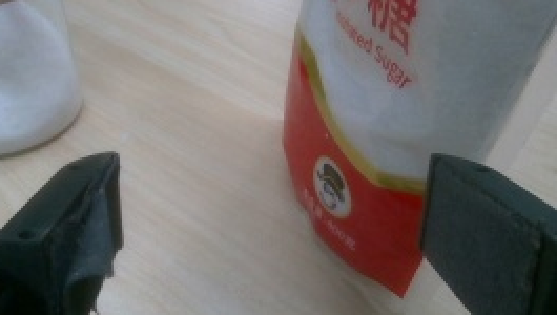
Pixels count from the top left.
the surface at (158, 225) camera distance (cm):
19.1
deeper object, the surface at (202, 215) vs the surface at (139, 26):
surface at (139, 26)
range the surface at (3, 59) to the surface at (364, 177) (cm):
15.4
camera distance difference the surface at (158, 9) vs the surface at (364, 177) (cm):
18.2
